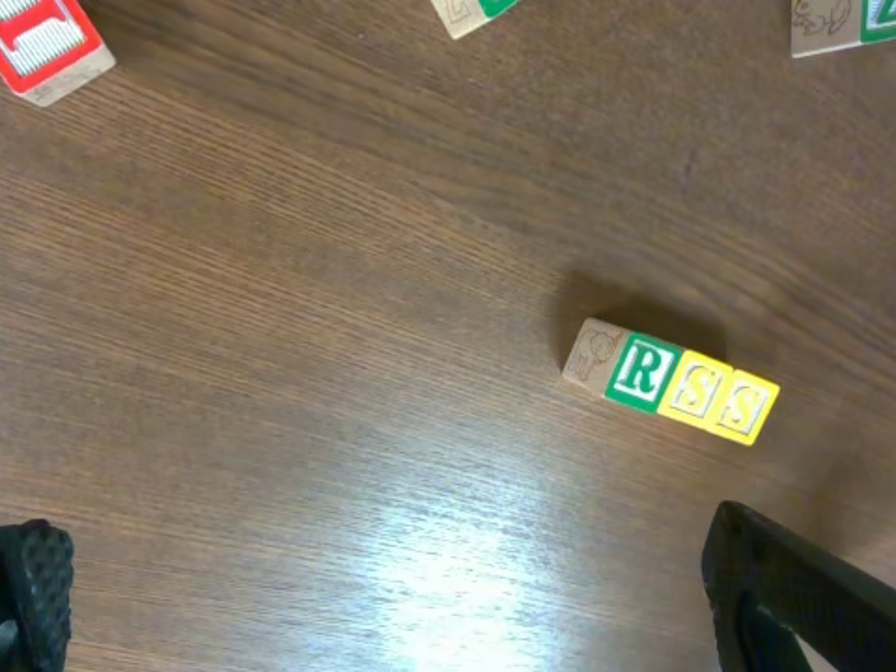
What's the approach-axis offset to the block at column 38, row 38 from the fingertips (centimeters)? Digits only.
12.0
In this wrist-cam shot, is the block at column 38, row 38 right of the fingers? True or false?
False
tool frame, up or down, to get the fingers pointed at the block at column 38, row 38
up
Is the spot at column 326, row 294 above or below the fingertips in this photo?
Above
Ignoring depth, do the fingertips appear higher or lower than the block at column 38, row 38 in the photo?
Lower
